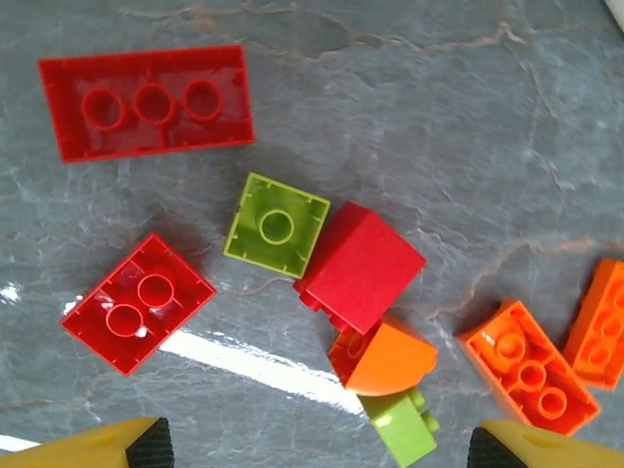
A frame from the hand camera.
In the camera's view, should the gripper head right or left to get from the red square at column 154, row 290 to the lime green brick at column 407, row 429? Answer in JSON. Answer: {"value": "right"}
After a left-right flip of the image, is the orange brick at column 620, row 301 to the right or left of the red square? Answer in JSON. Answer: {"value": "left"}
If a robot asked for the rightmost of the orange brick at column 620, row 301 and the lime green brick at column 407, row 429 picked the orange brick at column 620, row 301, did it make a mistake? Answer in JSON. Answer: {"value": "no"}
